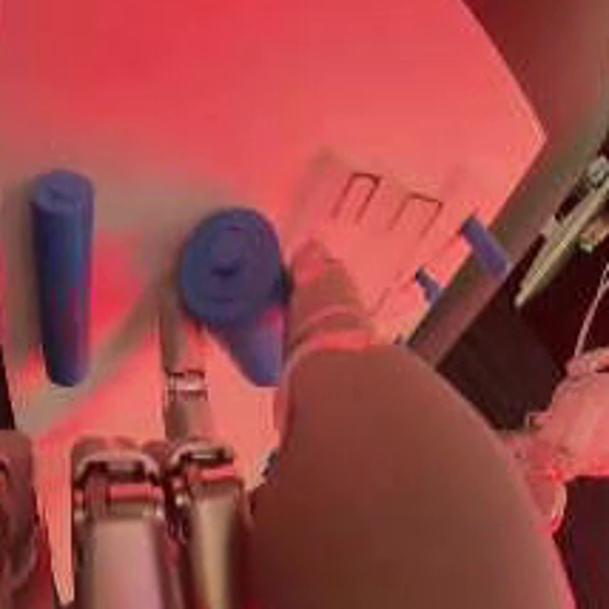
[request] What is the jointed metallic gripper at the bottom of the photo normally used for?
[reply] It is normally used for grasping and manipulating objects.
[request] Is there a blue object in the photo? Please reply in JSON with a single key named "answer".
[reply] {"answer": "yes"}
[request] I'm wondering how far the spot at <559, 72> is from the blue cylinder at <61, 274>. Give it in centimeters. Leave out the unit.
[reply] 32.1
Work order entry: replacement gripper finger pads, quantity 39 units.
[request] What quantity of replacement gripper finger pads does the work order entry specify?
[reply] The work order entry specifies 39 units.
[request] The blue cylinder at <61, 274> is how far from the camera in centimeters? Leave out the unit.
[reply] 7.6
[request] Check which of the spot at <559, 72> and the spot at <81, 385> is farther from the camera.
[reply] spot at <559, 72>
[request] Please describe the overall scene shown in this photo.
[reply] A robotic hand with metallic, jointed fingers reaches over a light surface bathed in red light. Several blue objects are on or near the surface, including an upright cylinder at the left and a round-topped piece by the fingers. A dark area with assorted items is visible at the right edge.
